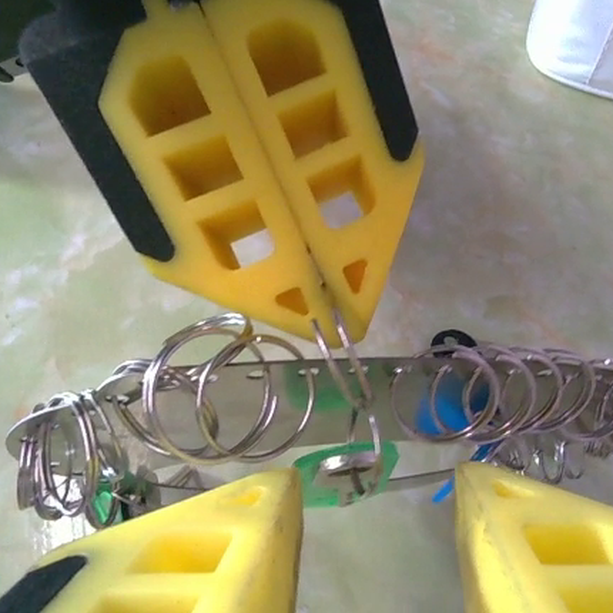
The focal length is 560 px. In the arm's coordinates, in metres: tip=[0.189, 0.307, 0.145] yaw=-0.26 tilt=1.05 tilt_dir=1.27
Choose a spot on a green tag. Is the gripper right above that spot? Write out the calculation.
Green tag: at (330, 479)
Spot straight below the gripper: (355, 586)
Offset right in the picture ~ -0.008 m
Offset up in the picture ~ 0.008 m
Picture right, in the arm's axes = (cos(yaw), sin(yaw)) = (cos(-0.26), sin(-0.26)) = (0.966, -0.257)
Picture up, in the arm's axes = (-sin(yaw), cos(yaw)) = (0.257, 0.966)
Move = offset right * picture right + offset up * picture up = -0.008 * (0.966, -0.257) + 0.008 * (0.257, 0.966) = (-0.006, 0.010) m
Goal = tip + move = (0.189, 0.307) + (-0.006, 0.010) = (0.183, 0.317) m
Length of the move = sqrt((-0.006)**2 + 0.010**2) = 0.012 m
Lined up (within 0.02 m)? 0.012 < 0.02, so yes
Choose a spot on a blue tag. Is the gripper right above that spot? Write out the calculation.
Blue tag: at (439, 401)
Spot straight below the gripper: (355, 586)
Offset right in the picture ~ 0.015 m
Offset up in the picture ~ 0.023 m
Picture right, in the arm's axes = (cos(yaw), sin(yaw)) = (cos(-0.26), sin(-0.26)) = (0.966, -0.257)
Picture up, in the arm's axes = (-sin(yaw), cos(yaw)) = (0.257, 0.966)
Move = offset right * picture right + offset up * picture up = 0.015 * (0.966, -0.257) + 0.023 * (0.257, 0.966) = (0.020, 0.018) m
Goal = tip + move = (0.189, 0.307) + (0.020, 0.018) = (0.209, 0.325) m
Length of the move = sqrt(0.020**2 + 0.018**2) = 0.027 m
Lined up (within 0.02 m)? 0.027 >= 0.02, so no
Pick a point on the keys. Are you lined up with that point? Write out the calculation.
Keys: at (264, 392)
Spot straight below the gripper: (355, 586)
Offset right in the picture ~ -0.021 m
Offset up in the picture ~ 0.021 m
Picture right, in the arm's axes = (cos(yaw), sin(yaw)) = (cos(-0.26), sin(-0.26)) = (0.966, -0.257)
Picture up, in the arm's axes = (-sin(yaw), cos(yaw)) = (0.257, 0.966)
Move = offset right * picture right + offset up * picture up = -0.021 * (0.966, -0.257) + 0.021 * (0.257, 0.966) = (-0.015, 0.026) m
Goal = tip + move = (0.189, 0.307) + (-0.015, 0.026) = (0.174, 0.333) m
Length of the move = sqrt((-0.015)**2 + 0.026**2) = 0.030 m
Lined up (within 0.02 m)? 0.030 >= 0.02, so no
